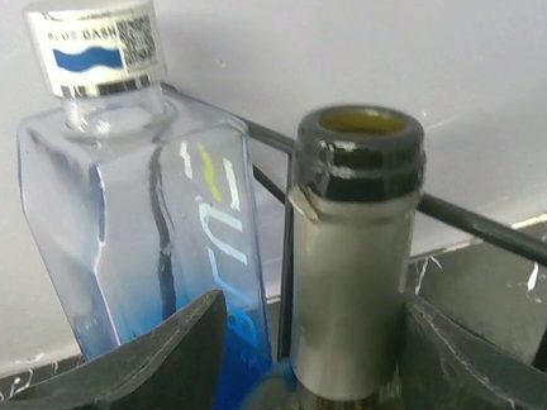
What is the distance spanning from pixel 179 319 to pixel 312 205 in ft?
0.141

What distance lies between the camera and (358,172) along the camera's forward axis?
97 millimetres

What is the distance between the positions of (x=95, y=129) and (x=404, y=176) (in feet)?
0.291

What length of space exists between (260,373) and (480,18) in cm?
16.6

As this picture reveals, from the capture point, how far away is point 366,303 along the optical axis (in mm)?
113

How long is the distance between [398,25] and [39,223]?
14.3 centimetres

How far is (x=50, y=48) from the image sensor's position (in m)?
0.133

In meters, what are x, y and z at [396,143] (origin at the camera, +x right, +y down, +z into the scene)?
(0.025, -0.012, 0.098)

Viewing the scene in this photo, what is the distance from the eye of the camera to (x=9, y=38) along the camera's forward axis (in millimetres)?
186

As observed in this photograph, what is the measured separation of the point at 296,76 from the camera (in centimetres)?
20.7

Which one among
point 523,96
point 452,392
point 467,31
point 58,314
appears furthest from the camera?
point 58,314

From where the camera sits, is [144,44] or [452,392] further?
[144,44]

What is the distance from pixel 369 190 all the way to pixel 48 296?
1.139 feet

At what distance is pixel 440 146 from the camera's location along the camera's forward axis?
24.8cm

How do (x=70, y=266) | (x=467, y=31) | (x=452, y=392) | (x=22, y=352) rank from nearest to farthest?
(x=452, y=392), (x=70, y=266), (x=467, y=31), (x=22, y=352)

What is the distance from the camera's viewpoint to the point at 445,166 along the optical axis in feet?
0.859

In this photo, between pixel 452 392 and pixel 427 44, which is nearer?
pixel 452 392

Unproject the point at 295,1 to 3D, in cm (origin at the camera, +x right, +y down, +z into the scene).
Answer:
(0.8, -7.1, 17.7)

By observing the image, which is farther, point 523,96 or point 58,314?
point 58,314

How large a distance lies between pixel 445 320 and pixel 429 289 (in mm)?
208

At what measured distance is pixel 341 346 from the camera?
0.119m

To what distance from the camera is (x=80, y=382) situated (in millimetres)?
81

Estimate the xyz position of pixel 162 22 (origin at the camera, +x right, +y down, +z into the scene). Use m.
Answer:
(-0.039, -0.064, 0.183)
